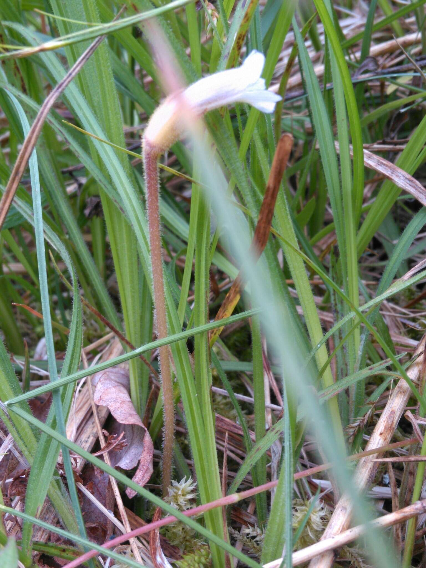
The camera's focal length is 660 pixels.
Decide: the brown dried stalk at (260, 228) or the curved stem at (159, 310), larger in actual size.
curved stem
Tell me: the curved stem at (159, 310) or the white flower at (209, 100), which is nearer the camera?
white flower
